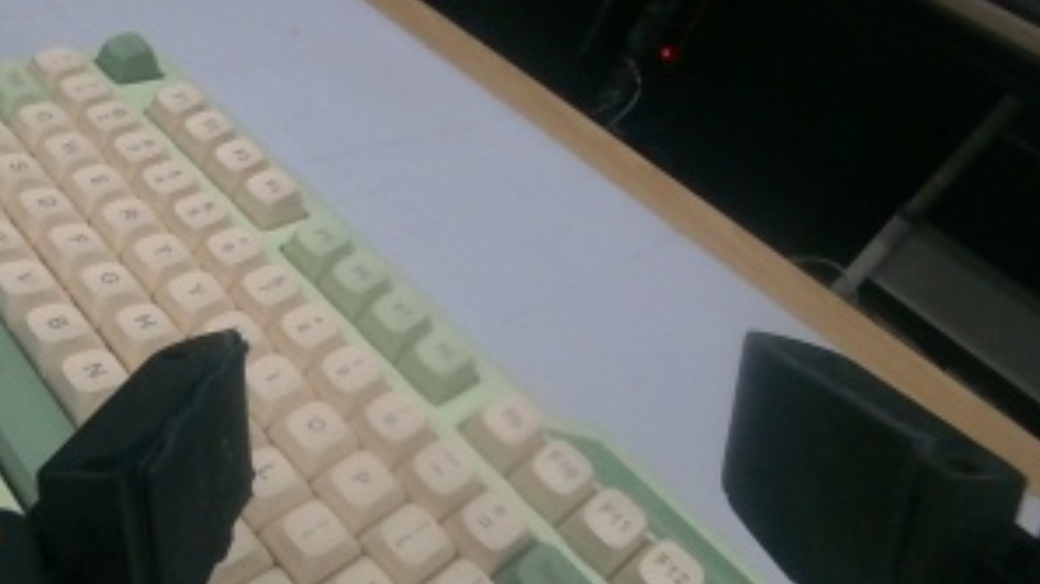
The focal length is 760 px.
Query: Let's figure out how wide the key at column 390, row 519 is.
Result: 16 mm
